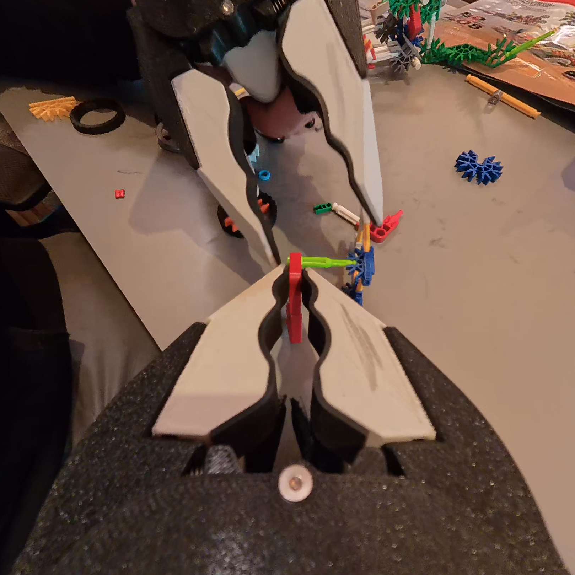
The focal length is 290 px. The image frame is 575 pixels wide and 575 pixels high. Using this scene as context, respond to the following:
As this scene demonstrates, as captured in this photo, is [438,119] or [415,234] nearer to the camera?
[415,234]

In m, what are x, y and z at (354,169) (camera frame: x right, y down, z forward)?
(0.032, -0.056, 0.138)

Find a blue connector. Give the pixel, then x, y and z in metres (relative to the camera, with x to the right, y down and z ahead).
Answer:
(478,167), at (0.164, -0.102, 0.244)

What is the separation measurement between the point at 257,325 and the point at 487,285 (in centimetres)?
18.0

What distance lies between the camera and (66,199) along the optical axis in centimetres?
23.3

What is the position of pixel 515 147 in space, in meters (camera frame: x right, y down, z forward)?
(0.215, -0.130, 0.266)

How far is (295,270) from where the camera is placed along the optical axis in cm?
14.1

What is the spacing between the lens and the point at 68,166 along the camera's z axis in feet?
0.825

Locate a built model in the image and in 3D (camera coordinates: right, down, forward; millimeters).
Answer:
[411,14], at (115, -251, 272)

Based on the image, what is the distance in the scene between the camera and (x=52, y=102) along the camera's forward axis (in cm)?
28.3

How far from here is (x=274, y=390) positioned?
74 millimetres

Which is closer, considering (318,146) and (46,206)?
(318,146)

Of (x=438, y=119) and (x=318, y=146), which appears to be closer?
(x=318, y=146)

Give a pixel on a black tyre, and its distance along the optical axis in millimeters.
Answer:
[97,116], 286 millimeters

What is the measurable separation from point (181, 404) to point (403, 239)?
0.641 feet

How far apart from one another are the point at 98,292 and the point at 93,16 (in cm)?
24.6

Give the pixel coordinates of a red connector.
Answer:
(295, 291)

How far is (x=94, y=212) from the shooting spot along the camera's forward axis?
0.227m

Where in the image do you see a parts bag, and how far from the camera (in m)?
(547,51), 0.337 m

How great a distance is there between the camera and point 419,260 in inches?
8.08

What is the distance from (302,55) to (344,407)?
147mm

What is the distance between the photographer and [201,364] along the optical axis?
0.265 feet
